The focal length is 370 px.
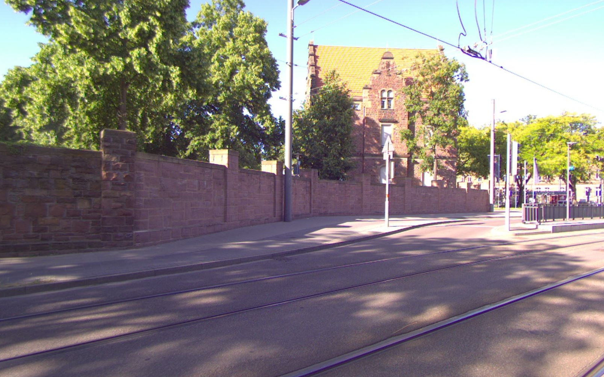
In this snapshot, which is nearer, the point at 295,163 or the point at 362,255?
the point at 362,255

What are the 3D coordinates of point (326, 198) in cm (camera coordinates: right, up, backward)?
(150, -56, -2240)

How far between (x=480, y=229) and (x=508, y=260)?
734cm

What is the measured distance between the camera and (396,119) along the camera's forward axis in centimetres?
4396

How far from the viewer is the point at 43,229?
802cm

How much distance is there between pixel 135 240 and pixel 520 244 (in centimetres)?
1137

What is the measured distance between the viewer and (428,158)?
39.6 m

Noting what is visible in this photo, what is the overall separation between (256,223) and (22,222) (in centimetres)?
773

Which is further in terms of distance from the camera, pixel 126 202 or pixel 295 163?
pixel 295 163

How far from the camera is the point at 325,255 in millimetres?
9053

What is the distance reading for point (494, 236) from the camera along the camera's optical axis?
45.2ft

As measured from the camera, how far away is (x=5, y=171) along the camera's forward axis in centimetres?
763

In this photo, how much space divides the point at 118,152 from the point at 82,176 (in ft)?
3.13

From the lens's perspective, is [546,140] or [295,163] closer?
[295,163]

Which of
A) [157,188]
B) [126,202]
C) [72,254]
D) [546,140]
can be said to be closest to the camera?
[72,254]

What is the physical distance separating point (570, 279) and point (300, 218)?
467 inches

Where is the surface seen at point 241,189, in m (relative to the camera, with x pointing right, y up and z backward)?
(-2.29, -0.02, -14.01)

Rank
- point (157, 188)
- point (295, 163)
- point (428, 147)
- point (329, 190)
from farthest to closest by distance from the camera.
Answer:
1. point (428, 147)
2. point (295, 163)
3. point (329, 190)
4. point (157, 188)

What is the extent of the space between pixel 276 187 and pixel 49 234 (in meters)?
9.92

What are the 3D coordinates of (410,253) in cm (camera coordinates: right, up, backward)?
(290, -166, -997)

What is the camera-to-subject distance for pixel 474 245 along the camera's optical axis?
11.6m

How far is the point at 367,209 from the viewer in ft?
81.5

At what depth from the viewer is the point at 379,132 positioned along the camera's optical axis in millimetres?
43985
